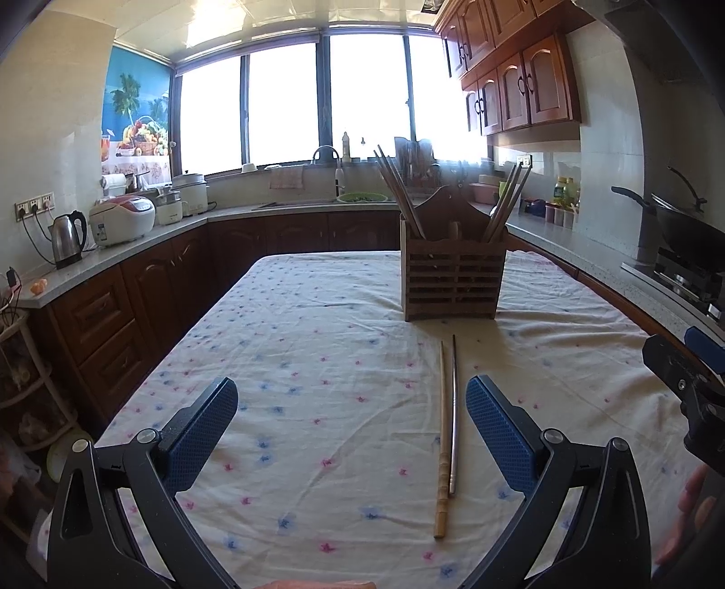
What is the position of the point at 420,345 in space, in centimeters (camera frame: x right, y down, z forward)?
(8.6, 5.8, 32.7)

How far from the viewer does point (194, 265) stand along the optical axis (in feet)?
4.297

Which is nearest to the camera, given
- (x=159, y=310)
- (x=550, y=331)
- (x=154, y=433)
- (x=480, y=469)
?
(x=154, y=433)

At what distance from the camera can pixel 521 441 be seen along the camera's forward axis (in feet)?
0.205

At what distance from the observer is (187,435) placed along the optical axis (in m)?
0.068

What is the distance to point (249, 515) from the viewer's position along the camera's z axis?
138 mm

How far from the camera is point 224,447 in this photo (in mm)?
191

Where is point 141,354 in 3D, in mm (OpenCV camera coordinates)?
(-839, 228, 886)

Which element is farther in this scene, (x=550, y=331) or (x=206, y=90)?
(x=206, y=90)

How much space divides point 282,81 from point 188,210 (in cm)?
125.7

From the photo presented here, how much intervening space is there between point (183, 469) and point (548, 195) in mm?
1748

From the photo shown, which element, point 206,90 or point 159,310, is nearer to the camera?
point 159,310

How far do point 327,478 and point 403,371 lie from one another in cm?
14.3

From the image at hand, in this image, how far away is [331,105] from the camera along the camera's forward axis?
1.759m

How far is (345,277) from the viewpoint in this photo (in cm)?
55.1

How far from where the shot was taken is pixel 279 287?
0.513 m

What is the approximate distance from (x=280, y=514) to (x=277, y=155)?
2250mm
